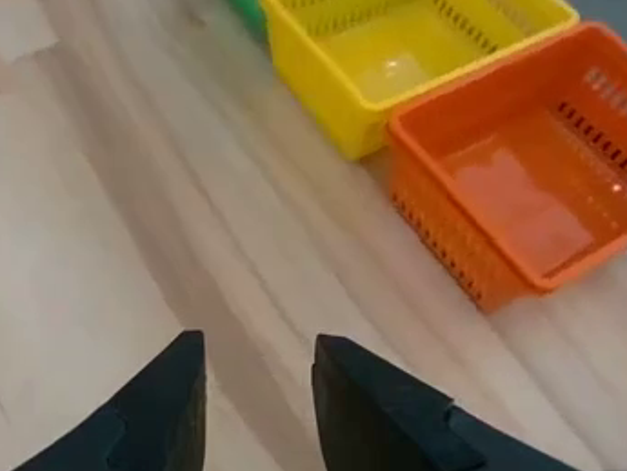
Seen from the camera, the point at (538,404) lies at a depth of 0.319 m.
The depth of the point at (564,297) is 0.356 m.
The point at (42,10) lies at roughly 0.405 m from the camera.
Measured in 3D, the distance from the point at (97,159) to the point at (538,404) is 0.278 m.
